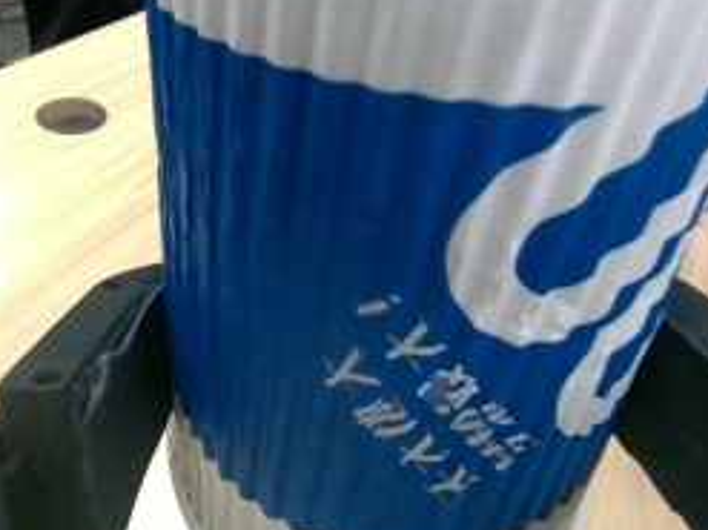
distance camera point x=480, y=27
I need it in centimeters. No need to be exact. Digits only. 4
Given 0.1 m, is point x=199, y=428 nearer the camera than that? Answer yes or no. Yes
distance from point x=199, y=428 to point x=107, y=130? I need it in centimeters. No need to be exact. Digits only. 41
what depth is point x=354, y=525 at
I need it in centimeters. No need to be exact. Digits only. 7
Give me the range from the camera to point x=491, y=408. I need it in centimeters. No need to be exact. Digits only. 6
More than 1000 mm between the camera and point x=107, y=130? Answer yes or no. No
